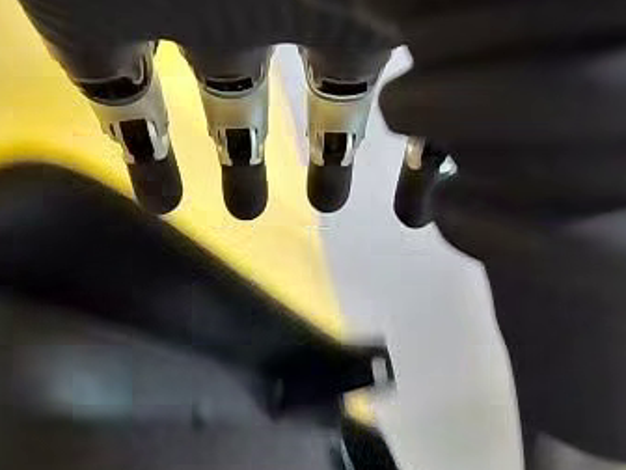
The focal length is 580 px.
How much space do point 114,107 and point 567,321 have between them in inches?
4.15

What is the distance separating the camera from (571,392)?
66 mm

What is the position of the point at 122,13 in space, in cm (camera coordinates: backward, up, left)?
(-9.2, 3.2, 2.8)

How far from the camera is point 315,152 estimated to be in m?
0.188

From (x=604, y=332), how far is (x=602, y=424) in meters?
0.012

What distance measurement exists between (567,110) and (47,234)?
0.192m

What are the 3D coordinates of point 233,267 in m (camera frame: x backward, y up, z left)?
(-0.267, -0.015, 0.036)

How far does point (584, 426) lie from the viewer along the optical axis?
66mm

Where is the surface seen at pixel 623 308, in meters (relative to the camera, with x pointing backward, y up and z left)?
(-0.059, -0.007, -0.030)

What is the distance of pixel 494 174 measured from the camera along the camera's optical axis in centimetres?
6.2

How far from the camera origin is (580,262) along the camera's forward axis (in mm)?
60

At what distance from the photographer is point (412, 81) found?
6.6cm

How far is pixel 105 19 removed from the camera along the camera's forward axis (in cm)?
9.4

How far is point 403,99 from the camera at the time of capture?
0.220ft

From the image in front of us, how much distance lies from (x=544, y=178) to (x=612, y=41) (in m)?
0.012

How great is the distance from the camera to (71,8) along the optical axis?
91 millimetres
